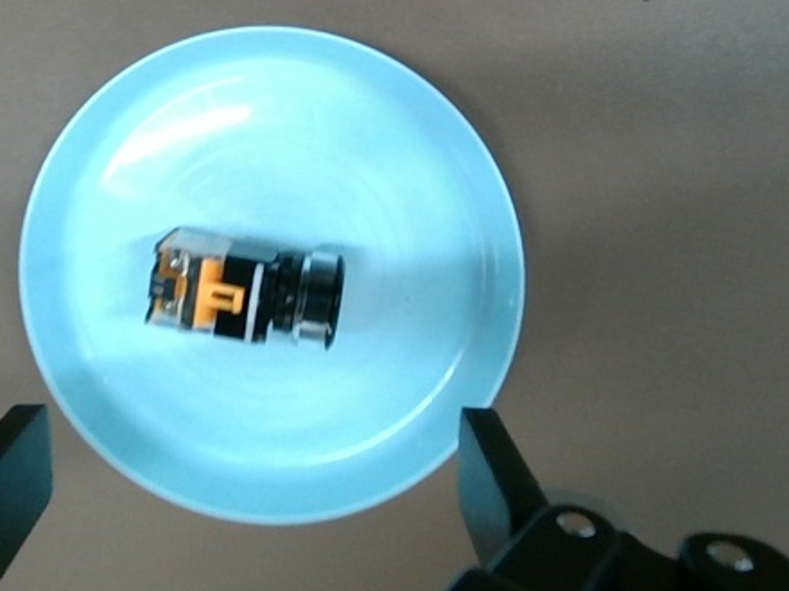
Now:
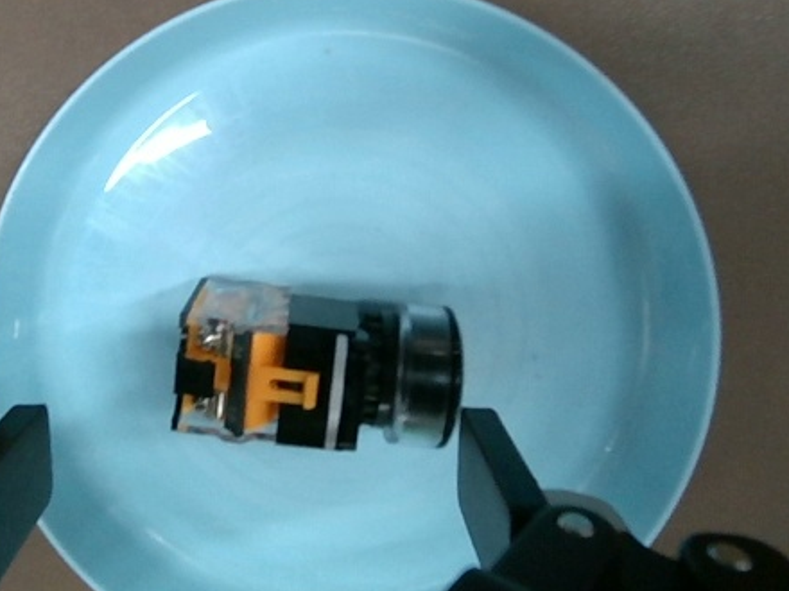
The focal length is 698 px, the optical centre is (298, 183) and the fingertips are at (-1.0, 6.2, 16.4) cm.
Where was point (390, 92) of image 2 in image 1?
[314, 105]
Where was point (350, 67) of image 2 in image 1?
[288, 86]
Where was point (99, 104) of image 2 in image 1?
[111, 103]
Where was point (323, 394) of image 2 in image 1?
[245, 303]
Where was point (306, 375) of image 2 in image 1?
[235, 289]
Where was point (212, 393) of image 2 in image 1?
[173, 298]
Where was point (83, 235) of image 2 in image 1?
[95, 193]
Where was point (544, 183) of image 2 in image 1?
[417, 175]
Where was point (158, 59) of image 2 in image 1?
[153, 75]
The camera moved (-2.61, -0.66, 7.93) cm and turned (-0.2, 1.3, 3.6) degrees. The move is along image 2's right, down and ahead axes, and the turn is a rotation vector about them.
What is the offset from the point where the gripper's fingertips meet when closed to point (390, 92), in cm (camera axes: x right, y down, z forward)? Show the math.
In image 1: (314, 105)
Lens distortion: small
With the camera's turn undone = (314, 105) rotated by (0.2, -1.3, -3.6) degrees = (293, 102)
Shift in x = 293 - 390 = -97 px
Pixels from centre = 293 - 298 = -5 px
Depth = (focal length * move right - pixels from centre * move ahead) / shift = (698 * (-2.61) - (-5) * 7.93) / (-97) = (-1821.78 - (-39.65)) / (-97) = -1782.13 / (-97) = 18.4 cm
Right of the camera = (x - centre x) * depth / focal length = (390 - 298) * 18.4 / 698 = 2.4 cm
Down from the camera = (y - centre y) * depth / focal length = (92 - 183) * 18.4 / 698 = -2.4 cm
Offset = (right, down, depth) - fingertips = (2.4, -2.4, 18.4) - (-1.0, 6.2, 16.4) = (3.4, -8.6, 2.0) cm
Between the fingers? no
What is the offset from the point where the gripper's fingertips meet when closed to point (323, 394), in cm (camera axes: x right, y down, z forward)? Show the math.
In image 1: (245, 303)
Lens distortion: small
With the camera's turn undone = (245, 303) rotated by (0.2, -1.3, -3.6) degrees = (237, 304)
Shift in y = 304 - 394 = -90 px
Pixels from centre = 304 - 183 = 121 px
Depth = (focal length * move down - pixels from centre * move ahead) / shift = (698 * (-0.66) - 121 * 7.93) / (-90) = (-460.68 - 959.53) / (-90) = -1420.21 / (-90) = 15.8 cm
Right of the camera = (x - centre x) * depth / focal length = (323 - 298) * 15.8 / 698 = 0.6 cm
Down from the camera = (y - centre y) * depth / focal length = (394 - 183) * 15.8 / 698 = 4.8 cm
Offset = (right, down, depth) - fingertips = (0.6, 4.8, 15.8) - (-1.0, 6.2, 16.4) = (1.6, -1.4, -0.6) cm
Between the fingers? maybe
